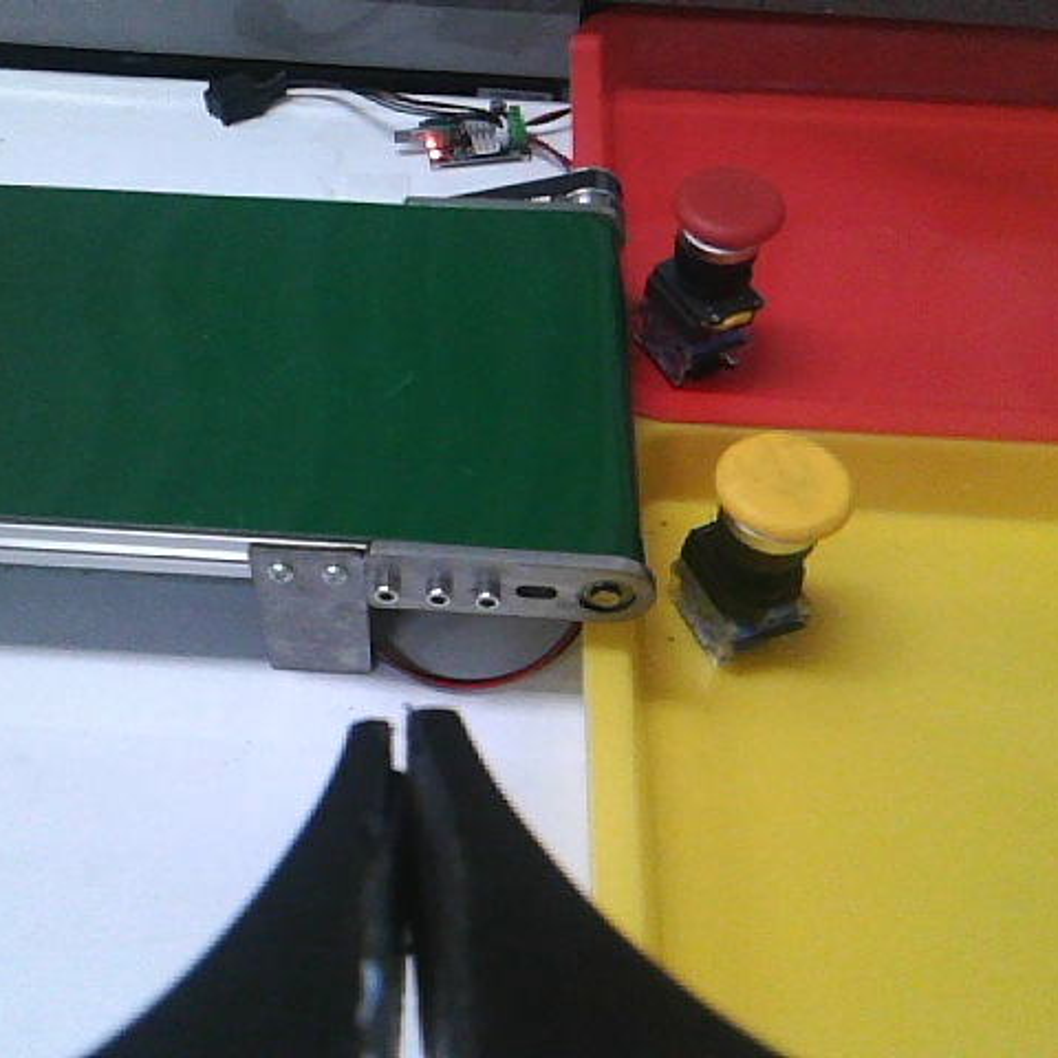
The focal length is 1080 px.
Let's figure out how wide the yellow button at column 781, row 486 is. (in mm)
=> Approx. 37 mm.
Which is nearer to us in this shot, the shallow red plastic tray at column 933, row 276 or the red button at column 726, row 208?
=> The red button.
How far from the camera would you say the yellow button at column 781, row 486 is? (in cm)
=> Approx. 30.6 cm.
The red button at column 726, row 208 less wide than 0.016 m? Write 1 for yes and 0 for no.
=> 0
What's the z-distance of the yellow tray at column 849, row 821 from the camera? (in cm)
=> Approx. 32.6 cm.
